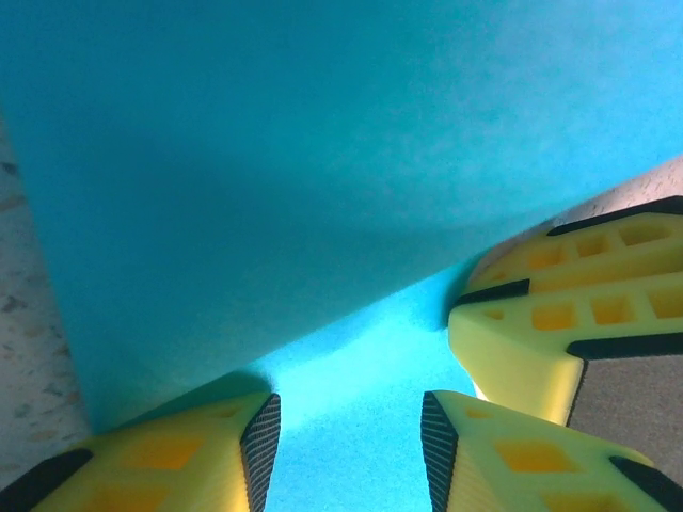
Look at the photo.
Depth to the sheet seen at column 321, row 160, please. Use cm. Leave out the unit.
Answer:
7.2
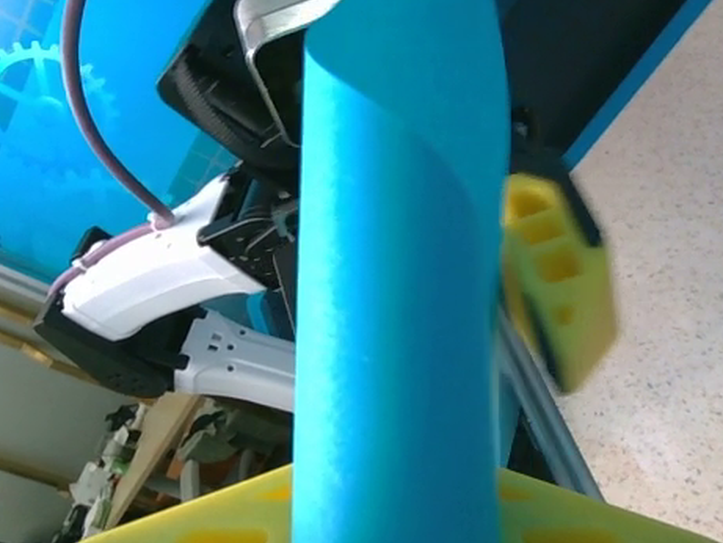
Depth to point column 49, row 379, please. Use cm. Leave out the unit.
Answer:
262.3
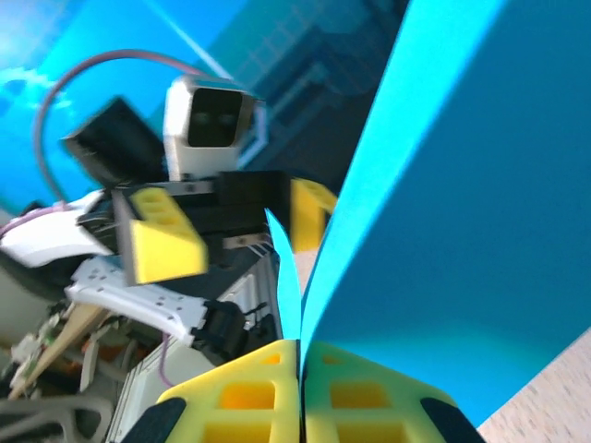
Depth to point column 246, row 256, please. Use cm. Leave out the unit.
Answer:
89.9
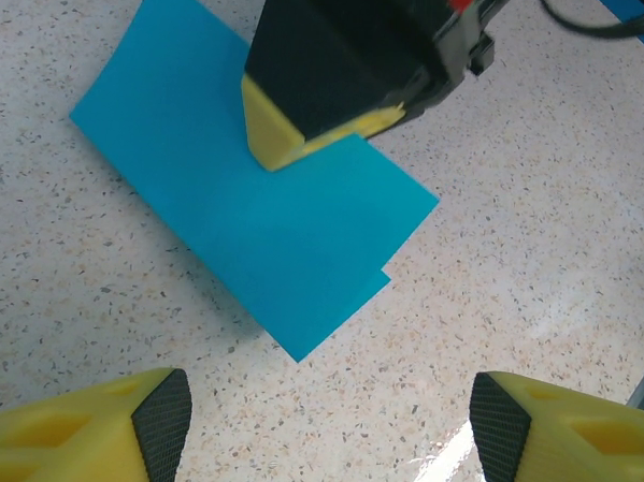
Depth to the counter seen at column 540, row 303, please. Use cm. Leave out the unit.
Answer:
29.3
